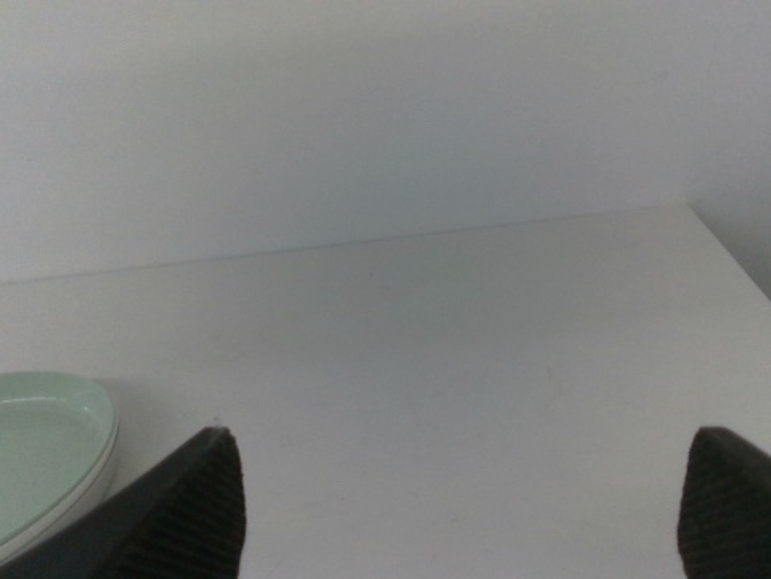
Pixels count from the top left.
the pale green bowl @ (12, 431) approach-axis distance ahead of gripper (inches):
11.2
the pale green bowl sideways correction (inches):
left by 10.2
